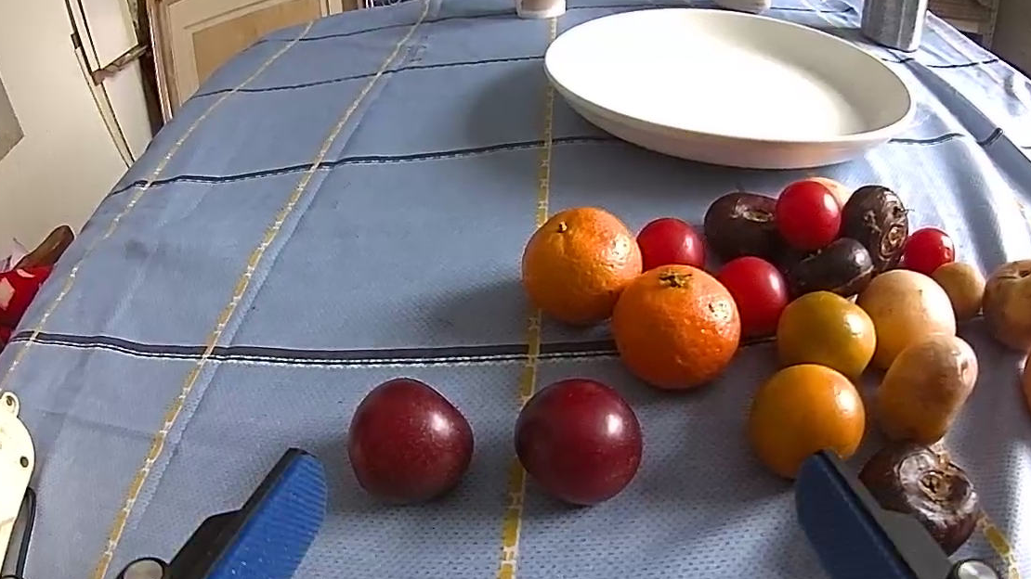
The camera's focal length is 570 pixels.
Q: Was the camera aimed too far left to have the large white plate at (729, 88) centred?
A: yes
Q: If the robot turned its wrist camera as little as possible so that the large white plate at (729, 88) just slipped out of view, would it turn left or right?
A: left
